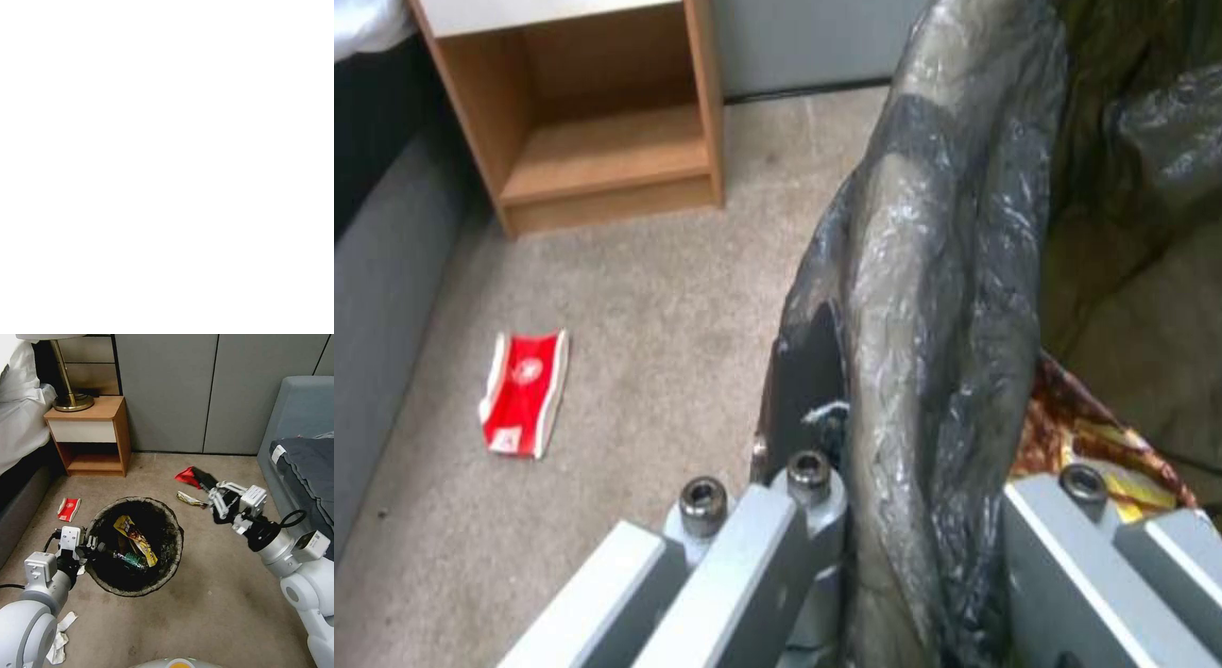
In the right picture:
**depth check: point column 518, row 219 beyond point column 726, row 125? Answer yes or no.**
no

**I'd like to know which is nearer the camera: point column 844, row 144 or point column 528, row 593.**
point column 528, row 593

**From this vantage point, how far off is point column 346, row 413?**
62.4 cm

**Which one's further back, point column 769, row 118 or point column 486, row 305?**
point column 769, row 118

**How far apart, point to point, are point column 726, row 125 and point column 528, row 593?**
77.6 cm

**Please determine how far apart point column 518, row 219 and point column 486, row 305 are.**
14.6 cm

